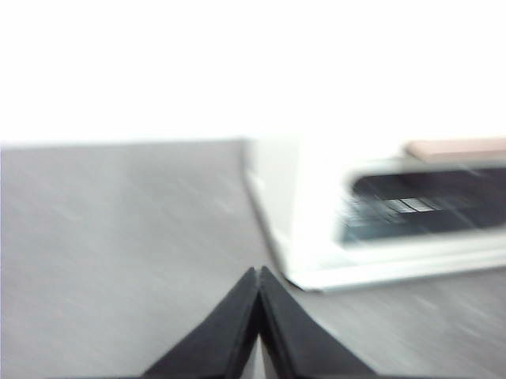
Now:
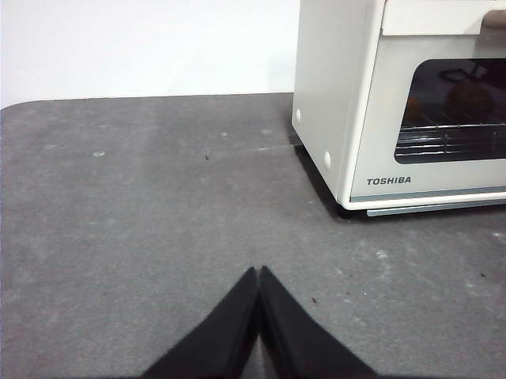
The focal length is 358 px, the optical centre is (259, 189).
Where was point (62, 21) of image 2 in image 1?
[27, 71]
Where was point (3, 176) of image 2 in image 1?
out of view
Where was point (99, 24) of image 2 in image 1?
[64, 74]
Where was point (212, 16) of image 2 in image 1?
[176, 69]
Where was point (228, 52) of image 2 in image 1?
[193, 100]
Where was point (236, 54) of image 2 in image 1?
[200, 102]
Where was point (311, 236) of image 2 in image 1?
hidden
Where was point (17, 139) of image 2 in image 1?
out of view
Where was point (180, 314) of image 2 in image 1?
out of view
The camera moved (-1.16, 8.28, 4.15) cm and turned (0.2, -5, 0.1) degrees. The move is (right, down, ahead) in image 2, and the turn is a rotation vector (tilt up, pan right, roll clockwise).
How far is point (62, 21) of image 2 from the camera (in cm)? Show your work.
Match in image 1: (27, 71)
Lens distortion: small
With the camera's turn undone = (27, 71) rotated by (-0.2, 5, -0.1) degrees = (69, 79)
Disparity in y = 79 - 21 = 58 px
Pixels from centre = 79 - 189 = -110 px
Depth = (focal length * move down - pixels from centre * move ahead) / disparity = (358 * 8.28 - (-110) * 4.15) / 58 = (2964.24 - (-456.5)) / 58 = 3420.74 / 58 = 59.0 cm
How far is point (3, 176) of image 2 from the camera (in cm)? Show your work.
Match in image 1: out of view, so can't triangulate
Depth by eye ~ 42.7 cm
